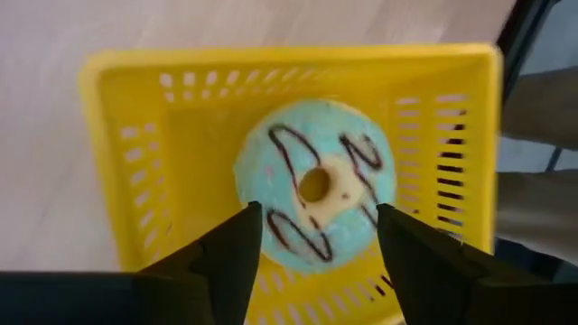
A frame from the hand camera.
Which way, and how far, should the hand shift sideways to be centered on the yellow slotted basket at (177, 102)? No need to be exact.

Left by 60 mm.

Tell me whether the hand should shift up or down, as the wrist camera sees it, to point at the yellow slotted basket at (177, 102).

Up.

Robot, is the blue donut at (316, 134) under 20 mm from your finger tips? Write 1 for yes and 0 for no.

0

